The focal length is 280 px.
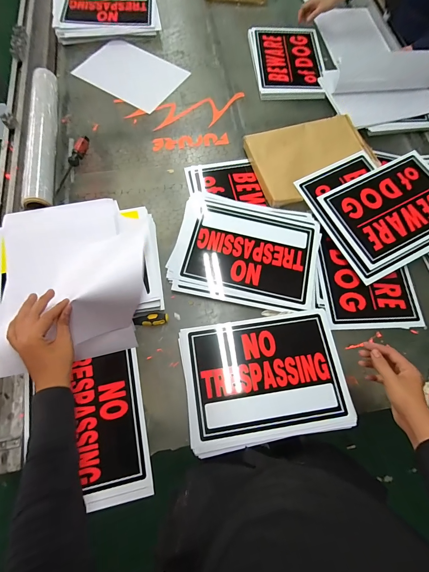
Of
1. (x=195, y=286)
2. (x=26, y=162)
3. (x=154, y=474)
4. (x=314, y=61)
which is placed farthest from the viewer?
(x=314, y=61)

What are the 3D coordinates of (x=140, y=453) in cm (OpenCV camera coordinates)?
(-15.7, 35.5, 58.9)

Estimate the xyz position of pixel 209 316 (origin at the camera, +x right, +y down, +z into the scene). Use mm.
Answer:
(-13, 78, 704)

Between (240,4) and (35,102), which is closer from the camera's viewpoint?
(35,102)

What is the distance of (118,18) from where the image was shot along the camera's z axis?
1.100 meters

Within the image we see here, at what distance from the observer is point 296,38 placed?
1.097m

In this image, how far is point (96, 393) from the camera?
625 millimetres

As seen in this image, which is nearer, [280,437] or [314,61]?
[280,437]

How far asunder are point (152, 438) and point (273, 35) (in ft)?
4.798

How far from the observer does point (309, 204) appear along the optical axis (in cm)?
80.1

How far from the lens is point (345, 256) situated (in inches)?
29.55

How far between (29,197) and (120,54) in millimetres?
698

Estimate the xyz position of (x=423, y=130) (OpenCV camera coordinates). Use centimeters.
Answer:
(72.5, -54.0, 96.6)

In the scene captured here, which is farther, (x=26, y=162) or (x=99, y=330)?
(x=26, y=162)

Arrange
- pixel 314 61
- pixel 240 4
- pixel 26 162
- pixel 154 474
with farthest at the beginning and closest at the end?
pixel 240 4
pixel 314 61
pixel 26 162
pixel 154 474

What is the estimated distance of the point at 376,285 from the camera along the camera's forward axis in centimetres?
75.1

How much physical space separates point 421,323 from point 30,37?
1.583 metres

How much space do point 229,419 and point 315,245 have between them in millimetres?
498

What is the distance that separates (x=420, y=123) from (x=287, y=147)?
1.703 feet

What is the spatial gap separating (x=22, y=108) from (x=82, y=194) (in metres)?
0.378

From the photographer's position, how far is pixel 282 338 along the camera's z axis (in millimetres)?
661

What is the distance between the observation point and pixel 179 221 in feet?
2.598

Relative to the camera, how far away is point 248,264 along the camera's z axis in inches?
29.00
